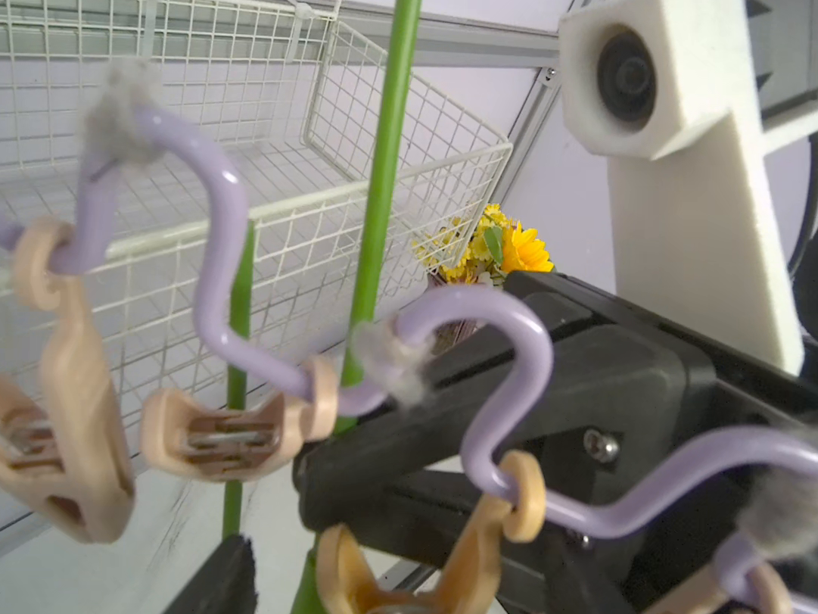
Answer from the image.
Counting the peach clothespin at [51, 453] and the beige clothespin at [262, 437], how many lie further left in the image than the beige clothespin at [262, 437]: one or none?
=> one
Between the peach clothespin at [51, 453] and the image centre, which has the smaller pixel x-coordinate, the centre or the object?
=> the object
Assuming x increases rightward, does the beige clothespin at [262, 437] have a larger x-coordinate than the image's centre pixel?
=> no
